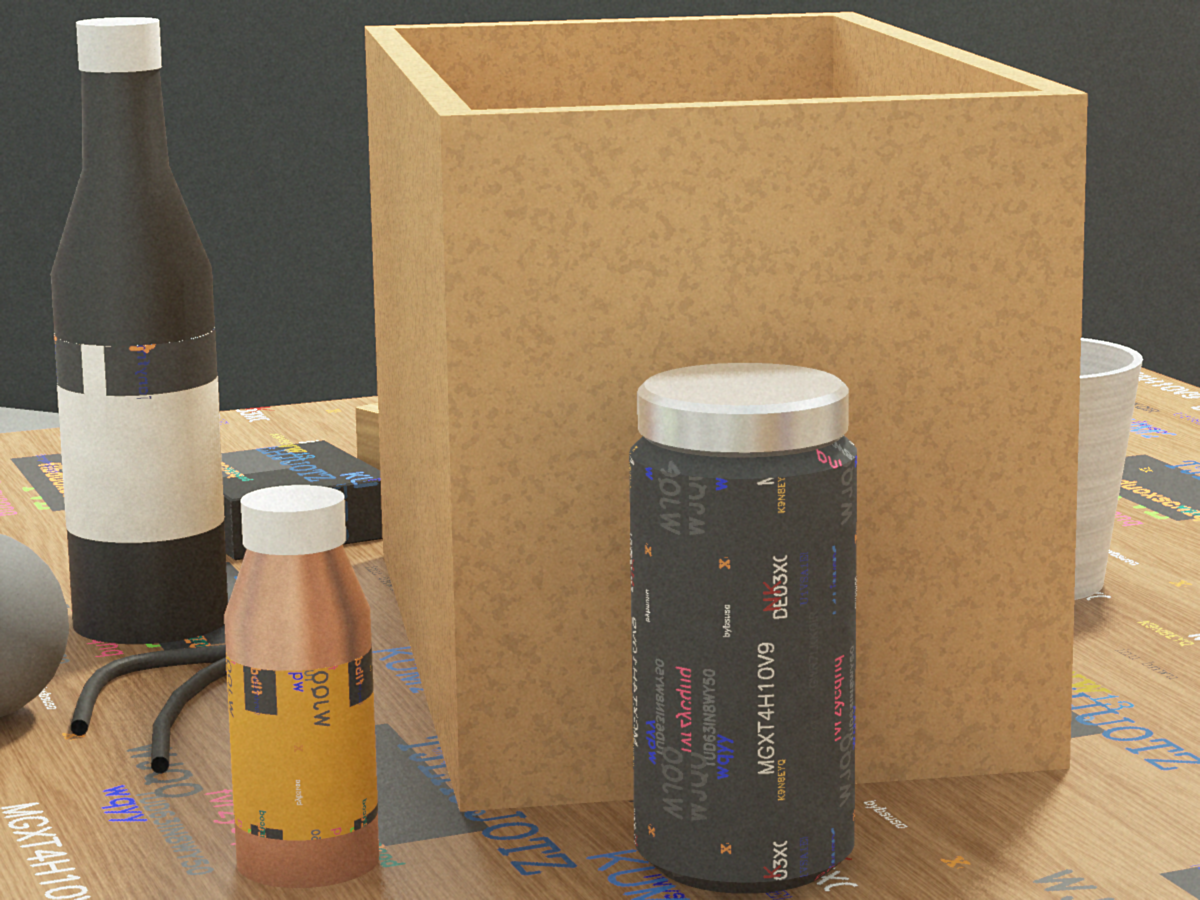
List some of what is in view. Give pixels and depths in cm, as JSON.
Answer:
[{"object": "jar", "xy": [743, 625], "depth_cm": 79.5}]

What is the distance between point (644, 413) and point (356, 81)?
4024mm

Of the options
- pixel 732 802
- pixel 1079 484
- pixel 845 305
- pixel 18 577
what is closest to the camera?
pixel 732 802

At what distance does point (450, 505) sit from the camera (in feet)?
2.845

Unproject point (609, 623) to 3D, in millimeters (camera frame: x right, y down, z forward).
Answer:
(3, 54, 881)

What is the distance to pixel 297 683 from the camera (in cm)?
81.5

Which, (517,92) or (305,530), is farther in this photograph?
(517,92)

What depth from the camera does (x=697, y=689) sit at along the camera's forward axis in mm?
803

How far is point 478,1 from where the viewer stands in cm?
462.0

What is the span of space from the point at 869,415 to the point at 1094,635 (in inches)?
8.64

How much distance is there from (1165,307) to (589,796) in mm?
3446

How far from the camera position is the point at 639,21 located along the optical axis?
1130mm

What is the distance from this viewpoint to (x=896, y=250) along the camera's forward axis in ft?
2.846

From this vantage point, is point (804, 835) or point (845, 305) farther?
point (845, 305)

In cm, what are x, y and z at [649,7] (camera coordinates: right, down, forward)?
(7.9, -70.6, 448.6)

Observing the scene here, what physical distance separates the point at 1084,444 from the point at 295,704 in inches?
15.15

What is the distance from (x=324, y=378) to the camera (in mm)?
4919

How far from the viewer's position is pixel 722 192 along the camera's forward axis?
2.804 feet
